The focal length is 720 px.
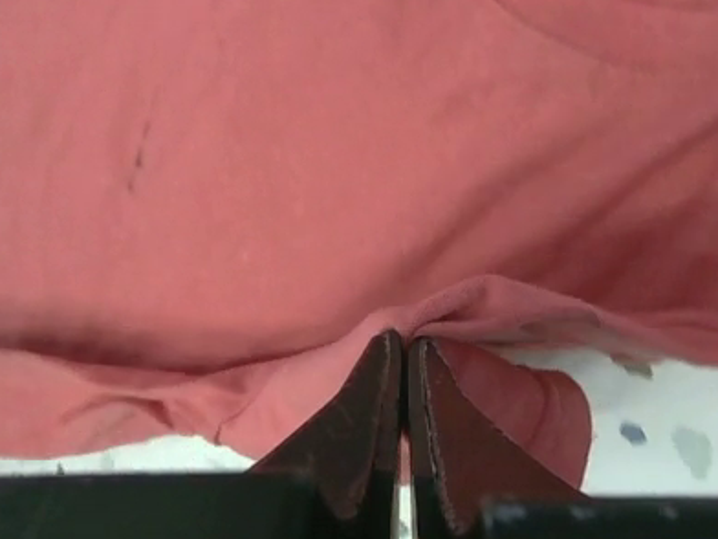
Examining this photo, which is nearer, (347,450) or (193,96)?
(347,450)

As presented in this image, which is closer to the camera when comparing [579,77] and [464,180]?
[579,77]

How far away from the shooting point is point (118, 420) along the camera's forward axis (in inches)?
14.02

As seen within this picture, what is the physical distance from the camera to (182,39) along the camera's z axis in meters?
0.299

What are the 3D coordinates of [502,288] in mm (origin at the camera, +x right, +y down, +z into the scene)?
(34, 5, 168)

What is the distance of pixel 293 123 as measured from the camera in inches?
11.26

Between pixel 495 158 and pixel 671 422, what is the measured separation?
11.3 cm

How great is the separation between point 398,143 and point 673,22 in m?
0.102

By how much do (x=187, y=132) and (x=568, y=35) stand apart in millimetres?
164

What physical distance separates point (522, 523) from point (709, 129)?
20.7cm

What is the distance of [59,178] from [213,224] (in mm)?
91

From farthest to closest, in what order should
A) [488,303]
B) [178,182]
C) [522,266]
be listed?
[178,182] > [522,266] > [488,303]

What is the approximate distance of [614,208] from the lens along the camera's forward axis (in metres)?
0.232

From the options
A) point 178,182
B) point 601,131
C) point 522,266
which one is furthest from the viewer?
point 178,182

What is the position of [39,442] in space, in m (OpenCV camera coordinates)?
(-0.167, 0.091, 0.388)

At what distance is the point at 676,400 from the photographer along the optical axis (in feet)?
0.809

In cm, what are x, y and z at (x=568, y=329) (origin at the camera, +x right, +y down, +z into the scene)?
(5.5, 1.6, 18.7)

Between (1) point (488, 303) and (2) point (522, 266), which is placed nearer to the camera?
(1) point (488, 303)

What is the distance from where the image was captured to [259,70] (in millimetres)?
286

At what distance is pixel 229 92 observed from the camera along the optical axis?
0.970ft

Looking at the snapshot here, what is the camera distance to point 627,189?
22.8 centimetres

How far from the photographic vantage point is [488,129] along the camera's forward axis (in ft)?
0.816
